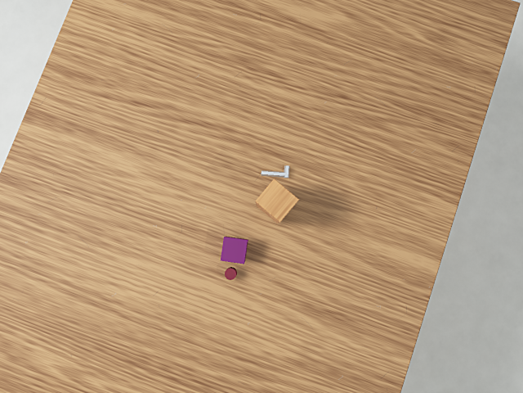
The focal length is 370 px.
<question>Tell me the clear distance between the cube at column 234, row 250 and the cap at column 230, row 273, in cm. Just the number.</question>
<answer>1.1</answer>
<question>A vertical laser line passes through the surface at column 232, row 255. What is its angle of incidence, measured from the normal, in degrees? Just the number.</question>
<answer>0</answer>
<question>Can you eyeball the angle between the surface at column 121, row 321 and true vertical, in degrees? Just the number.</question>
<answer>90</answer>
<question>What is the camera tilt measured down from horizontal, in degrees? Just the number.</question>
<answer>85</answer>
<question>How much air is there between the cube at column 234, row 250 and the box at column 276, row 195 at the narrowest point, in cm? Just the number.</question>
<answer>5.0</answer>
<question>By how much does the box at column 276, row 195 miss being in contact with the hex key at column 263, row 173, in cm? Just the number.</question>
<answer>1.7</answer>
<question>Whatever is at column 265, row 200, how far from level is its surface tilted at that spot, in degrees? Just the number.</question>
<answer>0</answer>
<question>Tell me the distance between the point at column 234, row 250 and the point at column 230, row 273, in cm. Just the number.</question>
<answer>4.1</answer>
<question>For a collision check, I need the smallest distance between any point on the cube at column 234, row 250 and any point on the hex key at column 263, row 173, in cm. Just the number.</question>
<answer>10.6</answer>
